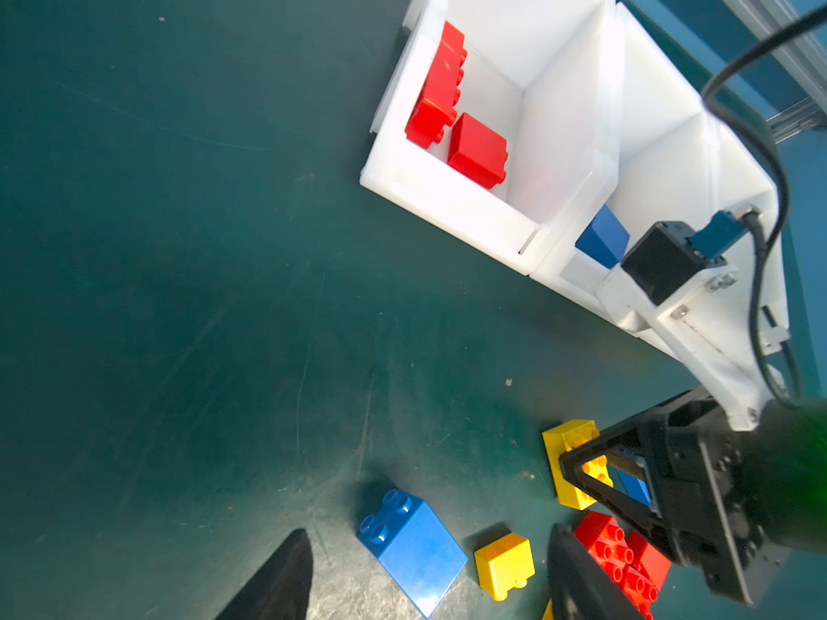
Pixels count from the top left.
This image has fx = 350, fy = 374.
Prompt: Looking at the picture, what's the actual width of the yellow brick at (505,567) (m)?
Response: 0.034 m

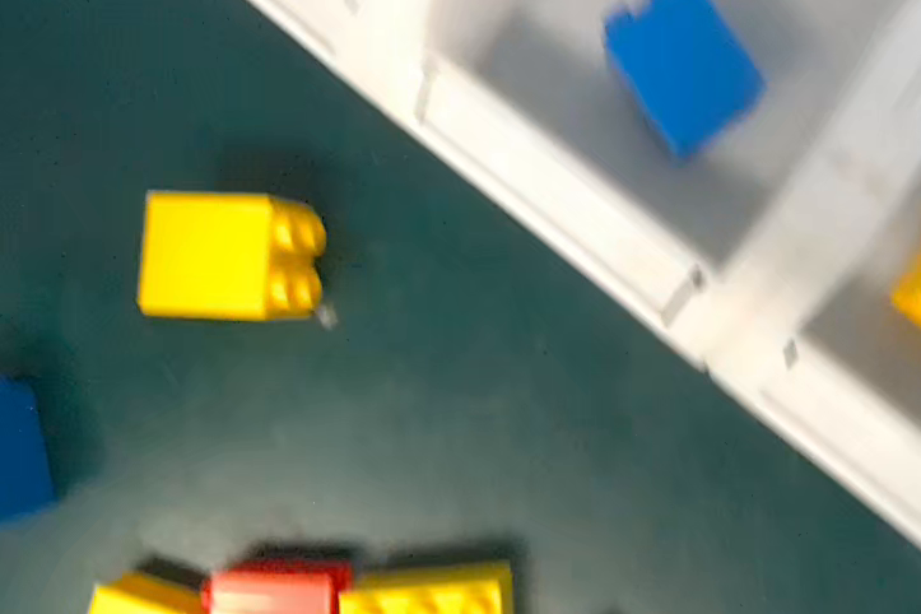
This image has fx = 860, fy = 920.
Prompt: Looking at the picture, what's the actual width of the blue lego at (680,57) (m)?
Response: 0.033 m

